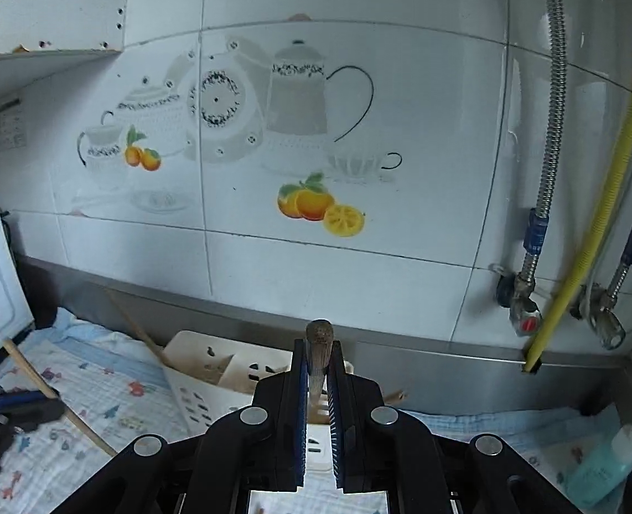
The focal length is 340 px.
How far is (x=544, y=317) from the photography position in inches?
14.16

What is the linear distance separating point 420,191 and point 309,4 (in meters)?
0.231

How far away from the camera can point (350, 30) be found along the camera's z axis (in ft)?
0.936

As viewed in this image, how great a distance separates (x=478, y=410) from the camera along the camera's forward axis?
16.30 inches

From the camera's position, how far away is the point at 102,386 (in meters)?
0.423

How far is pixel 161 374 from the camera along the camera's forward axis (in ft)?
1.526

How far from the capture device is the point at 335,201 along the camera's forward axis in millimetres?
367

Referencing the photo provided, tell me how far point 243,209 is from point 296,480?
360 mm

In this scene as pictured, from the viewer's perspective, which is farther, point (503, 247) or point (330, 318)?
point (330, 318)

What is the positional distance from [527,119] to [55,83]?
2.132ft

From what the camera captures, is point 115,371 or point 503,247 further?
point 115,371

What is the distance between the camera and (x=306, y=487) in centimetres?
32.9

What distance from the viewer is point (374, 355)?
41.2 cm

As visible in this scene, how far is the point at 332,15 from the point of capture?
11.07 inches

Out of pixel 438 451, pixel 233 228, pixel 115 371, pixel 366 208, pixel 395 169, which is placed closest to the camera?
pixel 438 451

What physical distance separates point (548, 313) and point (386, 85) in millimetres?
329

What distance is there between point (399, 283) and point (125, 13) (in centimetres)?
50.0

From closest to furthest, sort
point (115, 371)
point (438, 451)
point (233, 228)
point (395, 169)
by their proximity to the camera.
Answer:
point (438, 451) < point (395, 169) < point (233, 228) < point (115, 371)

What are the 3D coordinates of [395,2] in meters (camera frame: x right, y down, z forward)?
(0.079, -0.252, 0.262)

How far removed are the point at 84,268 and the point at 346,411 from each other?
2.001ft

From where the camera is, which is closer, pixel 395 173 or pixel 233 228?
pixel 395 173

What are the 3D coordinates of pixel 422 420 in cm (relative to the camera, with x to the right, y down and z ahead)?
(14.9, 22.6, 42.0)

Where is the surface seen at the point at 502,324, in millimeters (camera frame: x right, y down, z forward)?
(238, 85, 382)
